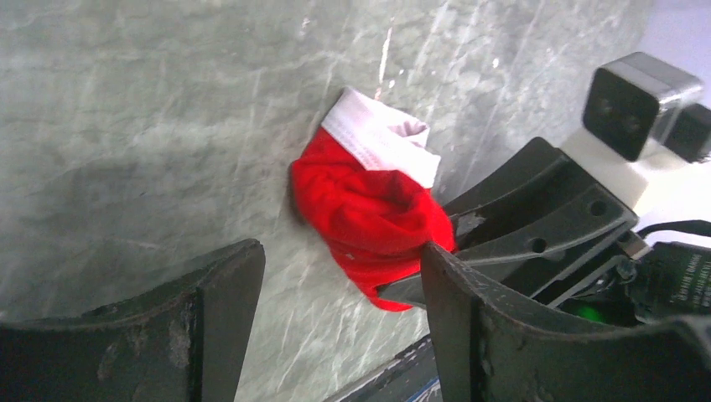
Pixel (289,124) lies at roughly 14.5 cm from the camera.
Pixel (239,167) lies at roughly 13.5 cm from the camera.
Pixel (563,185) lies at roughly 19.4 cm from the camera.
Pixel (222,126) lies at roughly 12.5 cm from the camera.
